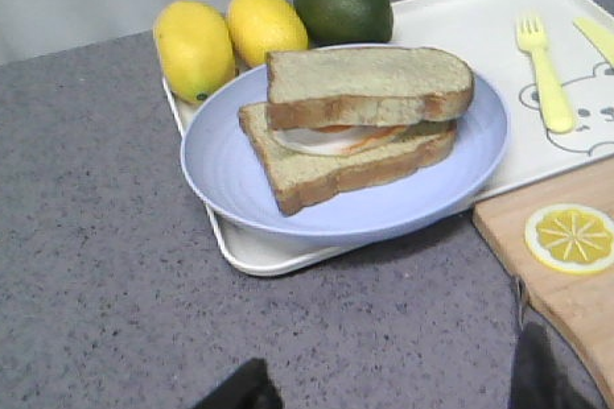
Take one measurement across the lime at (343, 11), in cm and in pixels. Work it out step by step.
Actual size ≈ 7.8 cm
Edge pixels: (296, 11), (391, 11)
Size in pixels = 391 - 296 = 95 px
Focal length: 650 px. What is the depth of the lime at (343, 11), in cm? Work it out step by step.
Distance = focal length * actual size / size in pixels = 650 * 7.8 / 95 = 53.4 cm
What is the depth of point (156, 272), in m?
0.419
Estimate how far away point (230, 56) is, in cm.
51.1
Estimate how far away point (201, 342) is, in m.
0.381
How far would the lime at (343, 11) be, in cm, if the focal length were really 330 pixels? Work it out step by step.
Distance = focal length * actual size / size in pixels = 330 * 7.8 / 95 = 27.1 cm
